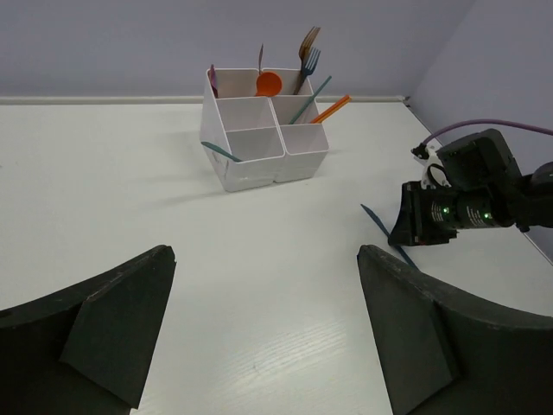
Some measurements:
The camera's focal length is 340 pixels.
**How far would I have to move to get from the orange spoon at x=269, y=84 to the orange stick at x=331, y=110 in a straight line?**
Around 12.4 centimetres

**Distance of the spot at x=49, y=192 relative to the purplish utensil at x=212, y=79?**
Around 28.4 centimetres

**Range to the spot at x=145, y=131?**
Around 59.1 centimetres

**120 centimetres: is the orange spoon at x=269, y=84 farther than that from the camera?**
No

**How far does the camera sit from the teal knife at x=308, y=99?**
Around 60.2 centimetres

